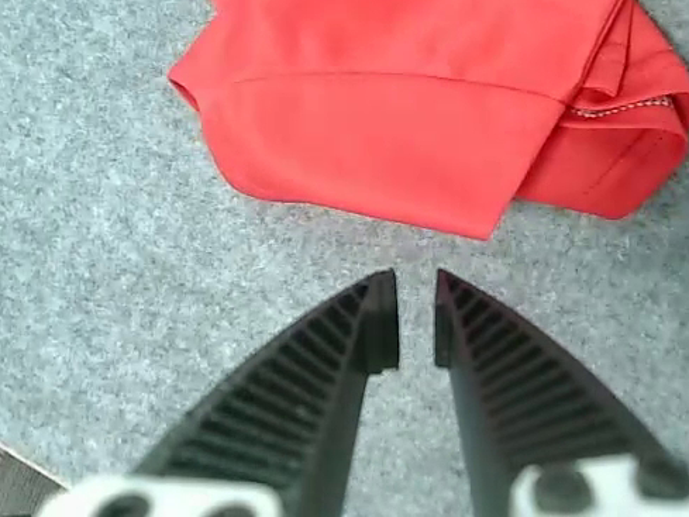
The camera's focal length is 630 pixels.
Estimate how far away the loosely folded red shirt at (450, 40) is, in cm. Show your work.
True span: about 17.3 cm
Edges: (195, 40), (667, 40)
Apparent span = 667 - 195 = 472 px
Depth = focal length * true span / apparent span = 630 * 17.3 / 472 = 23.1 cm
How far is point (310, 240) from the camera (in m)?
0.254
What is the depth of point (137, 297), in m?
0.266
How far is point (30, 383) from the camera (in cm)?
27.3
